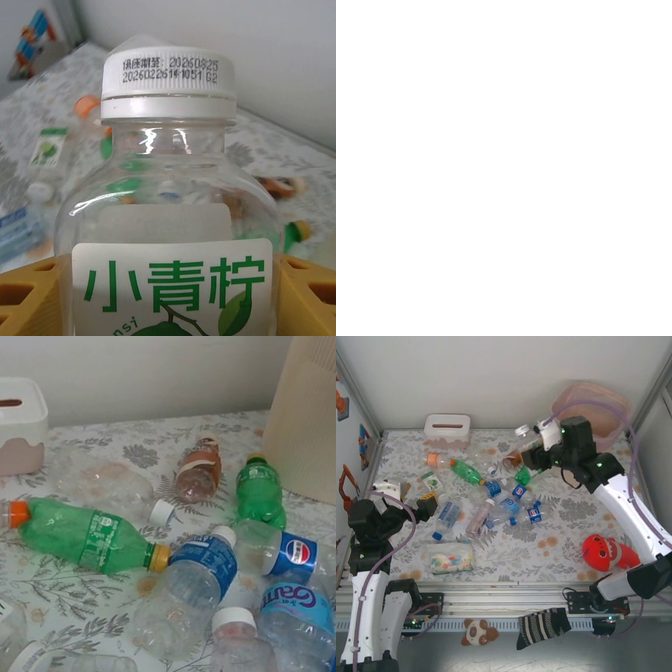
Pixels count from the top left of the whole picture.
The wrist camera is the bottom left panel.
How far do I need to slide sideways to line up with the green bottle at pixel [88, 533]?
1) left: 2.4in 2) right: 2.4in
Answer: 1
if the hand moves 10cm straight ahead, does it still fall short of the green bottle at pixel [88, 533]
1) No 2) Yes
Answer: 2
